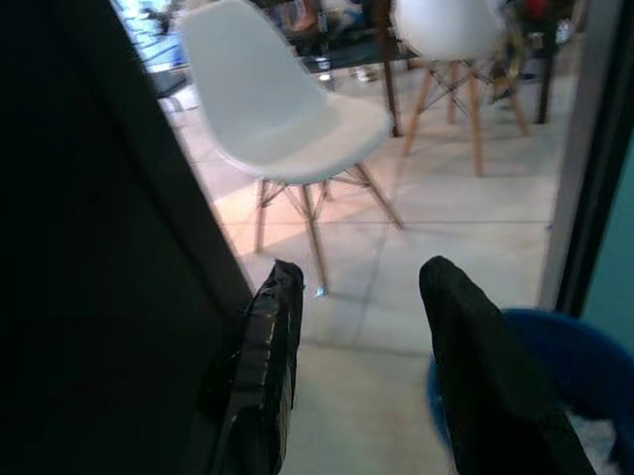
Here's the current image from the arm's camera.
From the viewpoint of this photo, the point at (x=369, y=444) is 82.3cm away.
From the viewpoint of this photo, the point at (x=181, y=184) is 90.8cm away.
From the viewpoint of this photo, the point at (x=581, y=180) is 60.8cm away.
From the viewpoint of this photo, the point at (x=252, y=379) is 6.5cm away.
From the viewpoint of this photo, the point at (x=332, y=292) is 116.7cm away.
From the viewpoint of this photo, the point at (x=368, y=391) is 90.7cm away.
